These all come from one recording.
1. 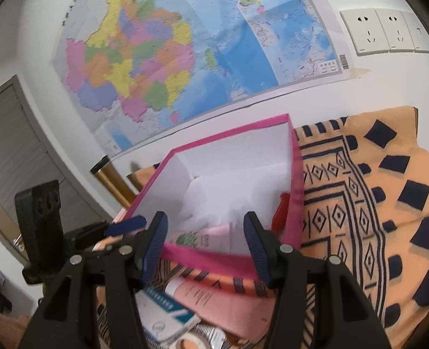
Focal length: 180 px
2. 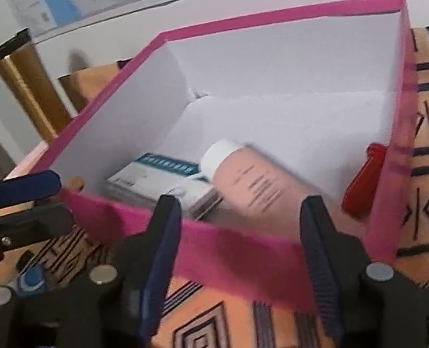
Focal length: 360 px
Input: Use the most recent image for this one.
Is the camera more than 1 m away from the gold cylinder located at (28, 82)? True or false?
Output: false
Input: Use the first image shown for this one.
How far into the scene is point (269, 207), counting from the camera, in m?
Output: 0.290
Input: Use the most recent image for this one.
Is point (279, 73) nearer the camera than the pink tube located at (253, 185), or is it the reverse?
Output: pink tube located at (253, 185)
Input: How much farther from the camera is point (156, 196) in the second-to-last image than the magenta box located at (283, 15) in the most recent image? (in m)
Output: 0.052
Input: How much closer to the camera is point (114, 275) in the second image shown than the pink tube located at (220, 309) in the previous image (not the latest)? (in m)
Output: 0.085
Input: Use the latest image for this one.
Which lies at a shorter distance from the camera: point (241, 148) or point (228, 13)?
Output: point (241, 148)
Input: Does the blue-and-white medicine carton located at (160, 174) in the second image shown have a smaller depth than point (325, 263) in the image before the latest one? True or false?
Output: false
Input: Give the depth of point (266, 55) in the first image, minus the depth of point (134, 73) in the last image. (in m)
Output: -0.135
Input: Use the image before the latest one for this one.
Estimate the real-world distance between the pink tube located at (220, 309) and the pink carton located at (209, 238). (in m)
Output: 0.132
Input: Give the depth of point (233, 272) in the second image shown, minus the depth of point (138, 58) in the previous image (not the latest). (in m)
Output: -0.129
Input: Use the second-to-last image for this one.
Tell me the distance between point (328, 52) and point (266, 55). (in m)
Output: 0.118
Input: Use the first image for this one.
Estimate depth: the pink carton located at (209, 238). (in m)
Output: 0.286
